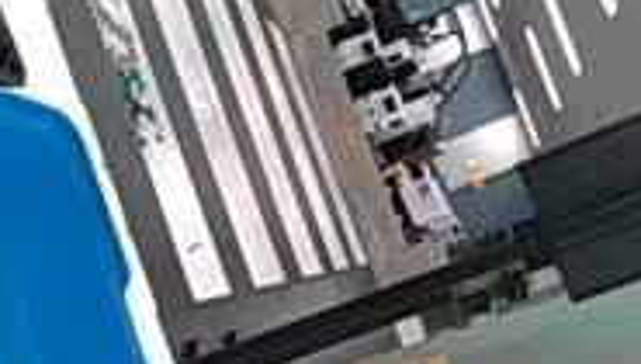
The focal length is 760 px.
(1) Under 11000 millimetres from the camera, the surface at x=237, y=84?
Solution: Yes
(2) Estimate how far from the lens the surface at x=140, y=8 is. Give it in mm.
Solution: Roughly 3436 millimetres.
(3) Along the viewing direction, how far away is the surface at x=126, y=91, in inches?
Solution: I'd estimate 114.2 inches.
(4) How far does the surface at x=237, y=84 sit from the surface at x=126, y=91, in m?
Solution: 1.755 metres
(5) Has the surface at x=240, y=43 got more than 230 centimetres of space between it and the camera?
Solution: Yes
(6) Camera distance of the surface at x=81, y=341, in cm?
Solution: 46.6 centimetres or so.
